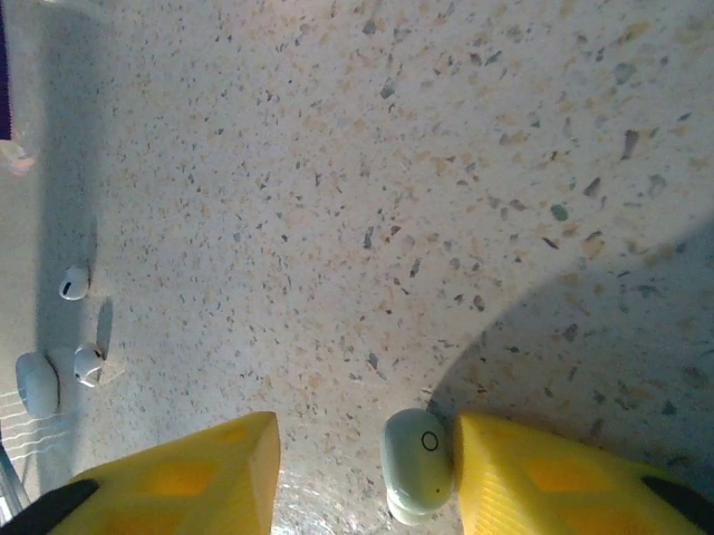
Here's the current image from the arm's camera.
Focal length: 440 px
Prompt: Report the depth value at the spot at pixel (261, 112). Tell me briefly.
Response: The spot at pixel (261, 112) has a depth from the camera of 14.0 cm.

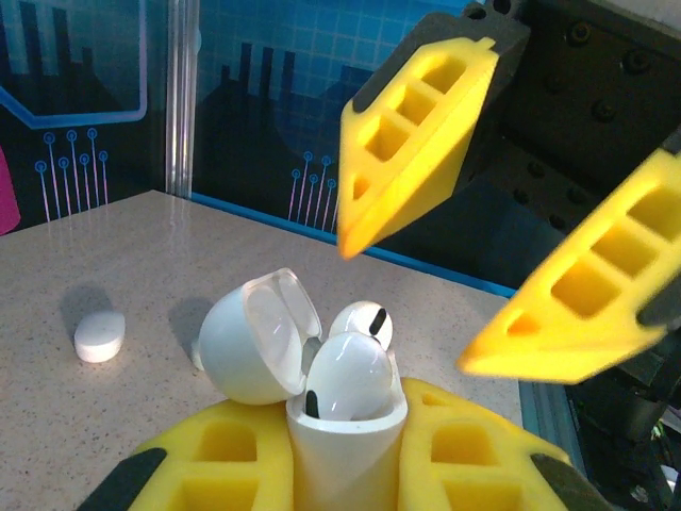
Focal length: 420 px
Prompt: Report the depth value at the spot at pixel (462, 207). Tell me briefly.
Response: The spot at pixel (462, 207) has a depth from the camera of 71.7 cm.

